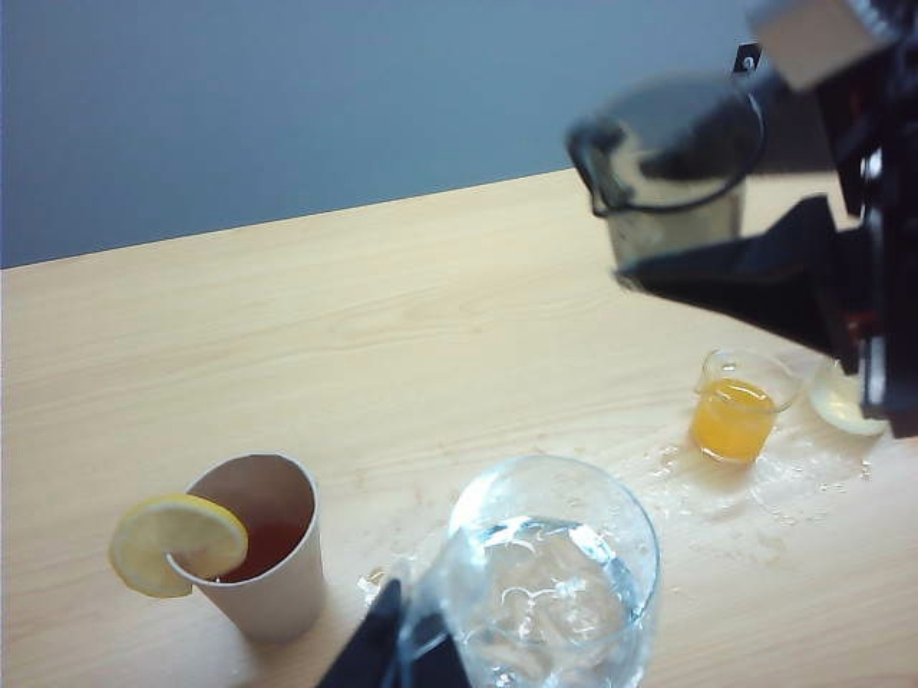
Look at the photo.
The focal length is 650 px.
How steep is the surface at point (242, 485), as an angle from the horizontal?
78 degrees
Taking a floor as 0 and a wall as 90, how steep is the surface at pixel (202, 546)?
78 degrees
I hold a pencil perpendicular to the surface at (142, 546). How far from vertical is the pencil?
62 degrees
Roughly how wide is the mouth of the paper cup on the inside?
7.0 centimeters
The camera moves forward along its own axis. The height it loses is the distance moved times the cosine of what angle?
47 degrees
